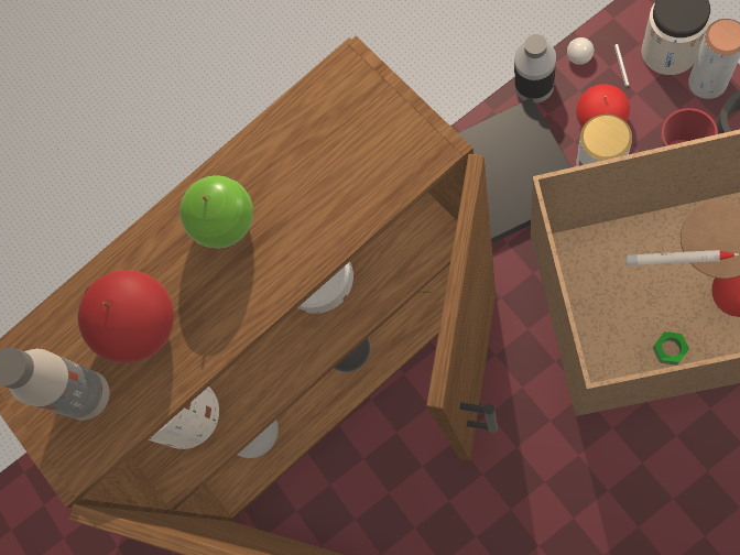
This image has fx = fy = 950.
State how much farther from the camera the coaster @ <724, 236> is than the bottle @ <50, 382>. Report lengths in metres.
0.47 m

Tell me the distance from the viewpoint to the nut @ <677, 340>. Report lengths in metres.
1.25 m

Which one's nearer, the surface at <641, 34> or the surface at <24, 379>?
the surface at <24, 379>

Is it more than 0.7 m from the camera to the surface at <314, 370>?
yes

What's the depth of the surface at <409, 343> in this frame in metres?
1.31 m

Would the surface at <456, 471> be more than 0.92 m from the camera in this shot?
yes

